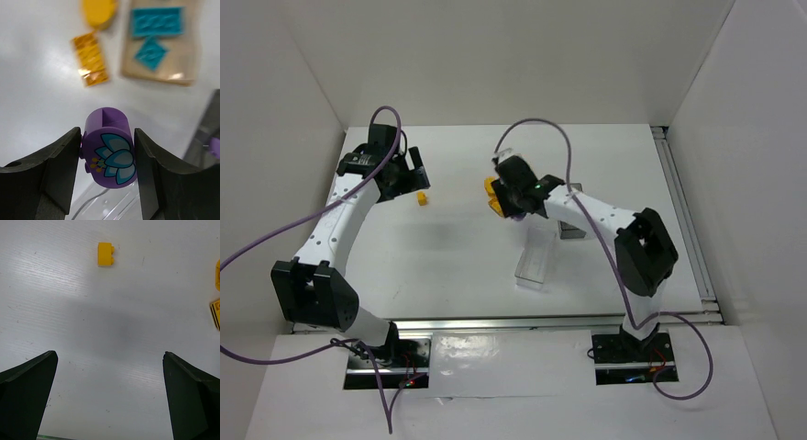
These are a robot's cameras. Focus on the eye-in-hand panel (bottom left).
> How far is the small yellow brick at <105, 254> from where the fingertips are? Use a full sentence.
Measured at the fingertips, my distance to the small yellow brick at <105, 254> is 18.4 centimetres.
